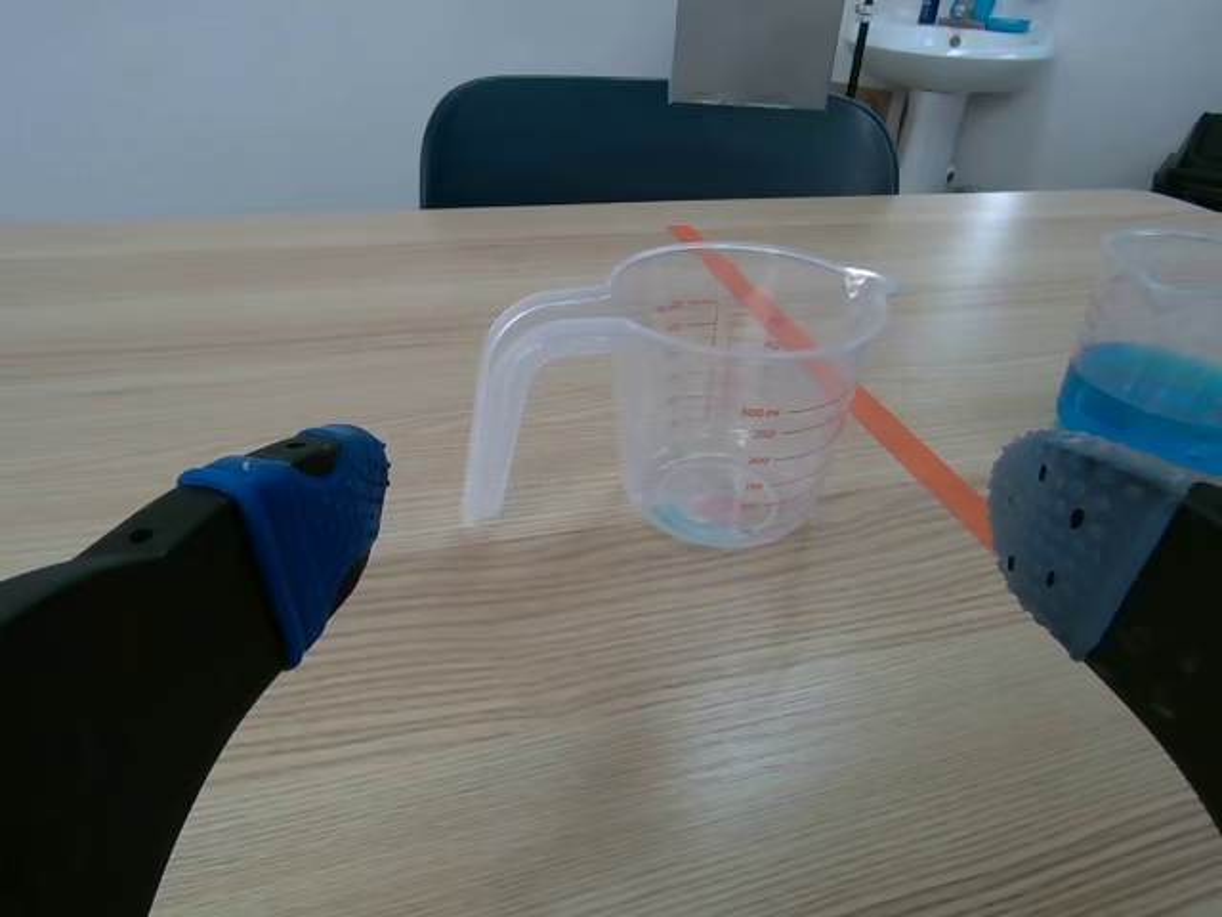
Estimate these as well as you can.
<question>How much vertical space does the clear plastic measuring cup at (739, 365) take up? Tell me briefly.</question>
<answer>I'd say 0.085 meters.</answer>
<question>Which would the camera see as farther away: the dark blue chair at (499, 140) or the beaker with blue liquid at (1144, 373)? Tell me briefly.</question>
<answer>the dark blue chair</answer>
